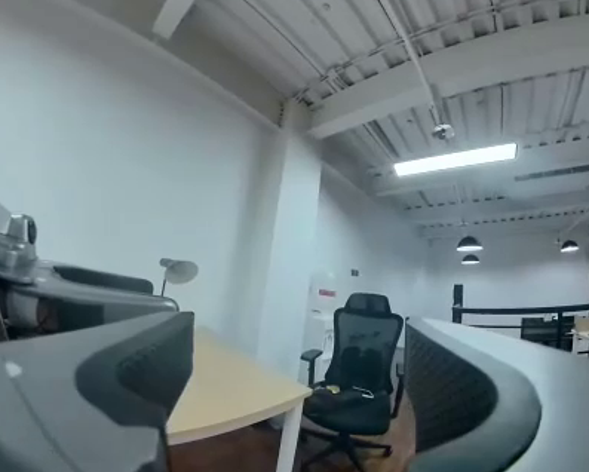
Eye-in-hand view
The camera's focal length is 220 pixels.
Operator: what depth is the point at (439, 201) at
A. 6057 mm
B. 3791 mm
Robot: B
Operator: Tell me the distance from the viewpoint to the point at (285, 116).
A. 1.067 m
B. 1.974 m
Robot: B
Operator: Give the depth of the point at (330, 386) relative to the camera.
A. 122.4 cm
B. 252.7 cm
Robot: A
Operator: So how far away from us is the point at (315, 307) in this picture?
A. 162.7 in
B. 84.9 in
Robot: B
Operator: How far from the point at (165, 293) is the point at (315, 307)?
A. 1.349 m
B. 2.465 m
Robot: A
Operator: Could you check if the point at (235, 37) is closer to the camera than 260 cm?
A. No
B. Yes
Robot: B
